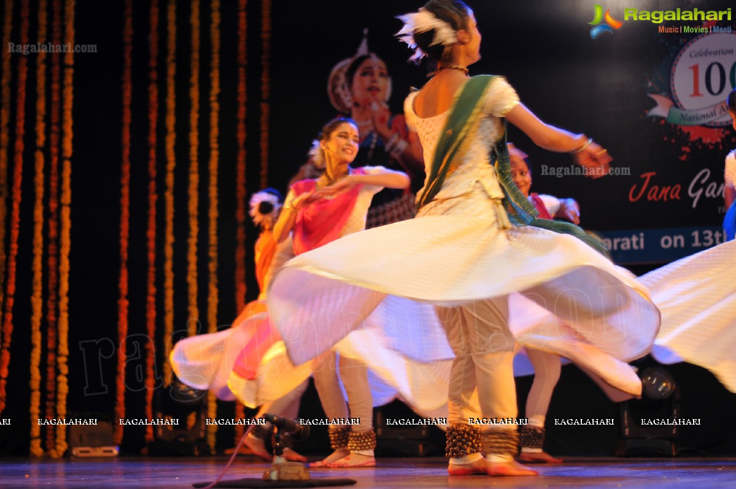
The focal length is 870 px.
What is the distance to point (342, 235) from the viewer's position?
4.28 m

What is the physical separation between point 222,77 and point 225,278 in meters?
1.40

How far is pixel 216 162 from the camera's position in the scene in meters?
5.98

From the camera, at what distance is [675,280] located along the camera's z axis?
11.5 ft

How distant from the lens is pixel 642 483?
2398 millimetres

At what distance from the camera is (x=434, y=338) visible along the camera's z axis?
3.04 meters

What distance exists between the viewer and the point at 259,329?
4535 mm

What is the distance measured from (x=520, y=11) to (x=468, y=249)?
3.33 meters

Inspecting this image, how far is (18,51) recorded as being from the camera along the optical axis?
6.17 metres

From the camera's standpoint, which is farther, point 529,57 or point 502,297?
point 529,57

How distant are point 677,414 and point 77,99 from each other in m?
4.43

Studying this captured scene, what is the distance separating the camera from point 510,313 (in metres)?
2.97

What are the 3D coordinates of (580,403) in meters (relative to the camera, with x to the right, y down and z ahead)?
(1.28, 0.96, 5.29)

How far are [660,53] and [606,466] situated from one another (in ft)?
9.29

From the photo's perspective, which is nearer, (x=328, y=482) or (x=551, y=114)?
(x=328, y=482)

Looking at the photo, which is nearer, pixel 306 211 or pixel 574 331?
pixel 574 331

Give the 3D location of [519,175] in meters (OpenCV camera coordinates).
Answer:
(0.77, -0.35, 4.42)

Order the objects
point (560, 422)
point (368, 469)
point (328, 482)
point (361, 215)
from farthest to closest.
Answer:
1. point (560, 422)
2. point (361, 215)
3. point (368, 469)
4. point (328, 482)

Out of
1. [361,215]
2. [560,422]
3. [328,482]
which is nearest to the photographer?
[328,482]

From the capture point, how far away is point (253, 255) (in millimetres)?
5859

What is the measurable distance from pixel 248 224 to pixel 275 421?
3477mm

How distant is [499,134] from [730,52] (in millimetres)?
3019

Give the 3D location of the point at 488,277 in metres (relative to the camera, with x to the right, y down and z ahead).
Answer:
(0.35, 0.10, 2.53)
